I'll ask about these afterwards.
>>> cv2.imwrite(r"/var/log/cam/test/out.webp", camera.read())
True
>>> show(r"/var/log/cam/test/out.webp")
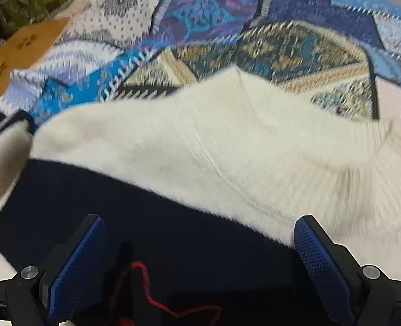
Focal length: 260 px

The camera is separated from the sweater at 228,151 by 15cm.
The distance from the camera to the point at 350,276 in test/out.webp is 7cm.
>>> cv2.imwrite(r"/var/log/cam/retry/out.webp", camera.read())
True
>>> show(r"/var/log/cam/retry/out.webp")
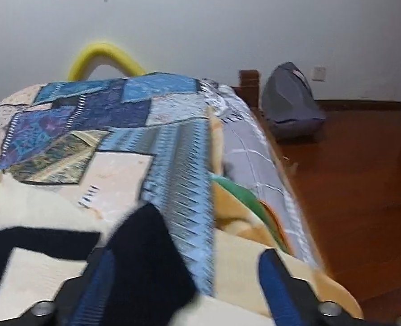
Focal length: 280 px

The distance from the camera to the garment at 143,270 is 20cm.
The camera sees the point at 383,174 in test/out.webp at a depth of 13cm.
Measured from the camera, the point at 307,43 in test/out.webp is 24cm away.
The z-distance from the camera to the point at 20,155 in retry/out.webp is 55cm.
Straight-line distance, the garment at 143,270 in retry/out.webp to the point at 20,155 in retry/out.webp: 52cm.
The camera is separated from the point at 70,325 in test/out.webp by 11cm.
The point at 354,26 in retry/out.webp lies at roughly 139cm from the camera.
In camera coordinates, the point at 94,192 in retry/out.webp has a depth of 33cm.
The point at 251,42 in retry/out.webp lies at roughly 144cm from the camera.
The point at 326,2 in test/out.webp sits 39cm from the camera.
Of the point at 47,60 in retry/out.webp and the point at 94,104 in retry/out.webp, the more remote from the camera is the point at 47,60 in retry/out.webp.
